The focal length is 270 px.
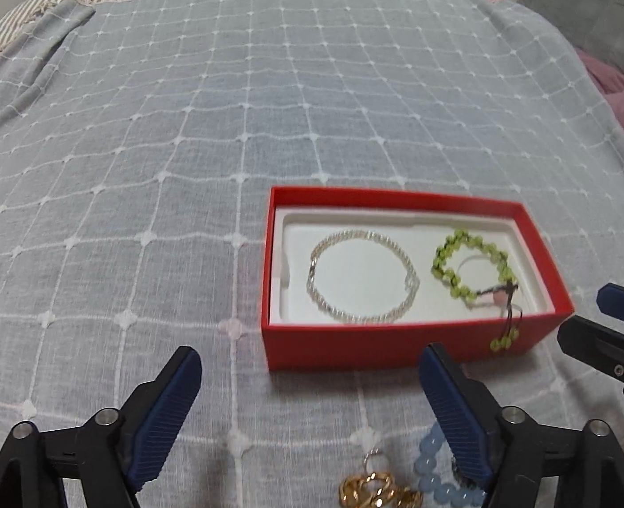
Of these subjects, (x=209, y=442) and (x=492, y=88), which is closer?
(x=209, y=442)

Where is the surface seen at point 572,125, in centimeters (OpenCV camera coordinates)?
(51.1, -25.3, 44.1)

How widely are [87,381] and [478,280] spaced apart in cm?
24.8

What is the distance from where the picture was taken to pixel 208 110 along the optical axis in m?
0.35

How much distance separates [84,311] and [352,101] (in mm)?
379

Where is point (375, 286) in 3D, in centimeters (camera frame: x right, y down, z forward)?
(3.4, 1.7, 16.9)

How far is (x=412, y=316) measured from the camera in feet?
0.53

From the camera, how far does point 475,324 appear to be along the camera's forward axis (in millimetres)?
140

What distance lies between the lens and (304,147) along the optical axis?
30.9cm

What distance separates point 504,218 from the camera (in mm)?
200

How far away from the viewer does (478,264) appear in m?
0.18

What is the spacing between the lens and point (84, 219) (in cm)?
23.2

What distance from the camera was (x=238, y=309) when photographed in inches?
7.80

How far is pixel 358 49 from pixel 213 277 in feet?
1.69

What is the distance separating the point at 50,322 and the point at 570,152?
0.69m

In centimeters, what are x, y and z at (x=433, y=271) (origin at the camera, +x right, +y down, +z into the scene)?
(7.0, 1.0, 17.7)

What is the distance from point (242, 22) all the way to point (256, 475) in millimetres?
704

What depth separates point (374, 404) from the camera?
16.6 centimetres

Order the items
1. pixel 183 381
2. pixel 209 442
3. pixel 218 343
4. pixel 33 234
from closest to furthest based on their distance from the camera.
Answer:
pixel 183 381 → pixel 209 442 → pixel 218 343 → pixel 33 234

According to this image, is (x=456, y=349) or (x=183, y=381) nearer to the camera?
(x=183, y=381)

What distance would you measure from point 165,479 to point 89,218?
21.8 centimetres

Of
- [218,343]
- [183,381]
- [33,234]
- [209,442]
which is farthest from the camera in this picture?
[33,234]

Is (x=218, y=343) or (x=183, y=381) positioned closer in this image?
(x=183, y=381)
